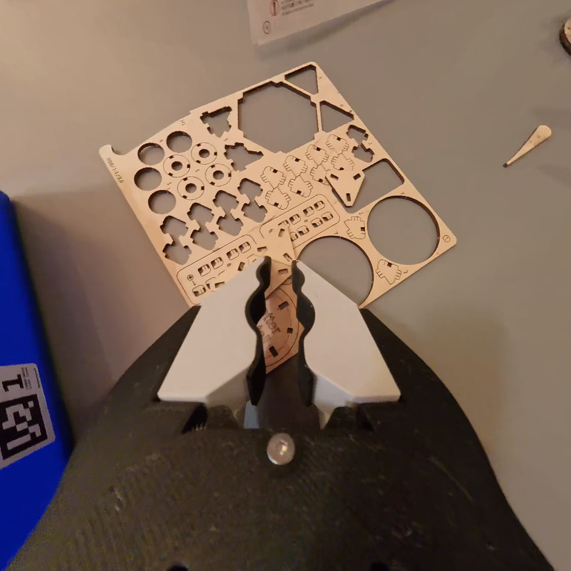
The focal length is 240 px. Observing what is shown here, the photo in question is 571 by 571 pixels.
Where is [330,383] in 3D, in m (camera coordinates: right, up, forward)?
(0.013, -0.028, 0.067)

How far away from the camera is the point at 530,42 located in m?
0.228

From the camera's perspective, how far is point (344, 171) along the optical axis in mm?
179

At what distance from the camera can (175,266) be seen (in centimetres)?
15.3

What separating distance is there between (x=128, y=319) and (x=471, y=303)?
226 millimetres

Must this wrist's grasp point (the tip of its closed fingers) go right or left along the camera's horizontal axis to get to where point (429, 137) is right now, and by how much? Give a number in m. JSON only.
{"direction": "right", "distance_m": 0.117}

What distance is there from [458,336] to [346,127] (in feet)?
0.572

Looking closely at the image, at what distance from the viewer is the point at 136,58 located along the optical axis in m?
0.187

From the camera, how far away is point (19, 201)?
0.510 ft

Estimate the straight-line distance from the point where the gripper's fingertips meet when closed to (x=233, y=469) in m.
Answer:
0.117

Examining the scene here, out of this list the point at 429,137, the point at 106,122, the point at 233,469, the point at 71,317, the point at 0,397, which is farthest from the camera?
the point at 429,137

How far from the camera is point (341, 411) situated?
0.198 feet

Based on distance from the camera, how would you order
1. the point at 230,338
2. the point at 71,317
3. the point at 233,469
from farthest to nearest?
the point at 71,317 > the point at 230,338 > the point at 233,469

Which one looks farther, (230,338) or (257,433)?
(230,338)

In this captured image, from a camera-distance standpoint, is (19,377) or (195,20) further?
(195,20)

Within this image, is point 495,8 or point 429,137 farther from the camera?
point 495,8

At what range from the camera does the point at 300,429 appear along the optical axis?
0.141 meters

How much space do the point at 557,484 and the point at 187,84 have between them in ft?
1.214

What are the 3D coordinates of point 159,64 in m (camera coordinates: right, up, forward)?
(-0.099, 0.173, 0.188)

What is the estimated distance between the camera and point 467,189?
0.187m

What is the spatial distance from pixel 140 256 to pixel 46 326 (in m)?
0.065

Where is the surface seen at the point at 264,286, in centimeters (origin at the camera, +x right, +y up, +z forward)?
(-0.9, -0.1, 10.8)

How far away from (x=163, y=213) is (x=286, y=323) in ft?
0.365

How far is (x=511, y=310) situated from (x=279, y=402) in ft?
0.566

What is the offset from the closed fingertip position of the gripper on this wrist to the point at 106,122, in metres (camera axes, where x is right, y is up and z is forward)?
(-0.129, 0.103, 0.020)

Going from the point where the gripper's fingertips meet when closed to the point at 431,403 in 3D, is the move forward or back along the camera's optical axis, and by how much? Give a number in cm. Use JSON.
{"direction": "back", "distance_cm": 9.0}

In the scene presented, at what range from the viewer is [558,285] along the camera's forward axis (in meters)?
0.175
